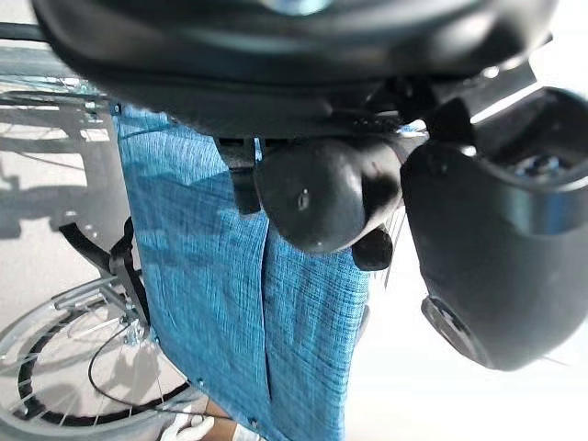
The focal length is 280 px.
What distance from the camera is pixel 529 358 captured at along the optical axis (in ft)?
0.23

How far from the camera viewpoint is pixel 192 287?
39.0 cm

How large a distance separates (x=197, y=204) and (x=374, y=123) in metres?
0.30

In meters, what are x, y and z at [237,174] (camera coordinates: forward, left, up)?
(0.134, 0.034, 0.026)

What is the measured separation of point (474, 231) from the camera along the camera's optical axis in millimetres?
64

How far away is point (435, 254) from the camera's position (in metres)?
0.08

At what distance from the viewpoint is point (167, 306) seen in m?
0.46

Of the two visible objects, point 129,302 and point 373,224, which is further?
point 129,302

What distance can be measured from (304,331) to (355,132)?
0.774ft

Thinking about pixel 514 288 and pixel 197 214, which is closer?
pixel 514 288

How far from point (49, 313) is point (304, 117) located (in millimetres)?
881

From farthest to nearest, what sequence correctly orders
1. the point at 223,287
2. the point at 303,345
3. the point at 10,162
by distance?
the point at 10,162
the point at 223,287
the point at 303,345

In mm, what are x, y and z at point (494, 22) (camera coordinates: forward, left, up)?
(45, -31, 33)

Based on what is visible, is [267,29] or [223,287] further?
[223,287]

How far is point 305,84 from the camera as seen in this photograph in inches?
2.06

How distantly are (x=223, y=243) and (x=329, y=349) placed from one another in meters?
0.16

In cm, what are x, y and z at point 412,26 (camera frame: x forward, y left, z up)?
(4.5, -1.7, 3.2)

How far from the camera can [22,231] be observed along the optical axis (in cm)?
58.9

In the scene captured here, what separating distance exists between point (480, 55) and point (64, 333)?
865 mm

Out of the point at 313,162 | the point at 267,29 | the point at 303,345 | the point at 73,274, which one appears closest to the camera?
the point at 267,29

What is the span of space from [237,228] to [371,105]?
25.9 centimetres

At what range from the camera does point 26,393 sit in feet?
1.74

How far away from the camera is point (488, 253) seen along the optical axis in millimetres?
63
